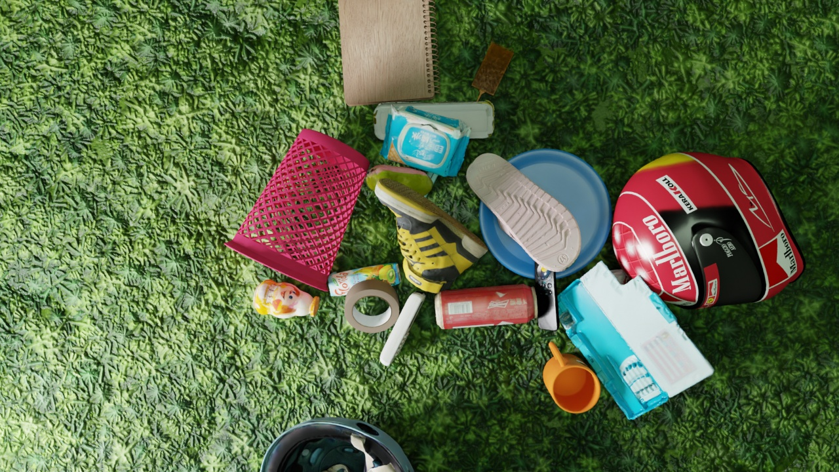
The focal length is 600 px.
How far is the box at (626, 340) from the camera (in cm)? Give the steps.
Opposite edges: (587, 272), (676, 395)
True size ≈ 23.9 cm
Size in the image = √((676 − 587)² + (395 − 272)²) = 152 px
Depth = focal length × true size / size in the image = 600 × 23.9 / 152 = 94.3 cm
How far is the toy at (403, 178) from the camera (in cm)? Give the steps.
Opposite edges: (366, 175), (432, 183)
True size ≈ 11.3 cm
Size in the image = √((432 − 366)² + (183 − 175)²) = 66 px
Depth = focal length × true size / size in the image = 600 × 11.3 / 66 = 102.7 cm
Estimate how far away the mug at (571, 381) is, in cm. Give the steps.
Opposite edges: (548, 343), (599, 395)
True size ≈ 12.1 cm
Size in the image = √((599 − 548)² + (395 − 343)²) = 73 px
Depth = focal length × true size / size in the image = 600 × 12.1 / 73 = 99.5 cm
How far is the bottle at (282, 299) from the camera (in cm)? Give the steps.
Opposite edges: (253, 295), (318, 306)
True size ≈ 11.5 cm
Size in the image = √((318 − 253)² + (306 − 295)²) = 66 px
Depth = focal length × true size / size in the image = 600 × 11.5 / 66 = 104.5 cm
